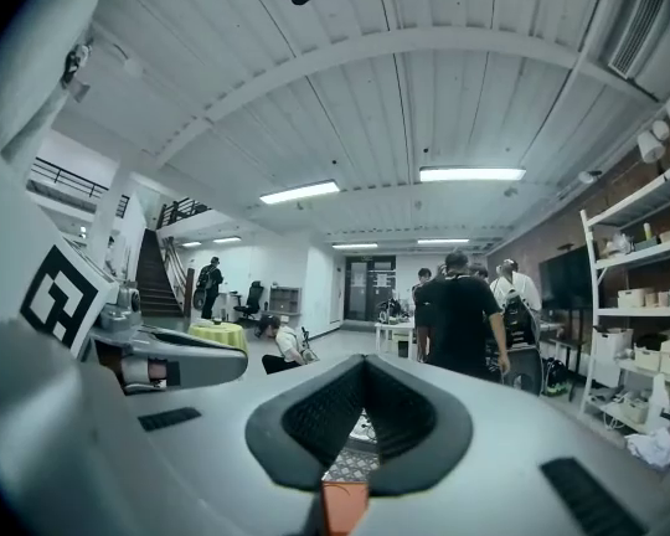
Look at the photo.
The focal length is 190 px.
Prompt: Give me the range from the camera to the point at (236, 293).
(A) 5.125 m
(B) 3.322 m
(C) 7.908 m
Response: (A)

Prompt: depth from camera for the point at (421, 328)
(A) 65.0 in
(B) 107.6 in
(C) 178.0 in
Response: (B)

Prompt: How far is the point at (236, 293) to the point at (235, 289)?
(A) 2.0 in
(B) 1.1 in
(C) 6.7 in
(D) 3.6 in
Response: (C)

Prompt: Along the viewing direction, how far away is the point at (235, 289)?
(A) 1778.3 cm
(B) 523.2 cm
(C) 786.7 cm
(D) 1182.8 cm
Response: (B)

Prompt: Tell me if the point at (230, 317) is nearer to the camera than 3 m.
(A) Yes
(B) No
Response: (B)

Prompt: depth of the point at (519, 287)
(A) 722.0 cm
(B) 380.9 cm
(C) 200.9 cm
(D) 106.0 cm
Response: (D)

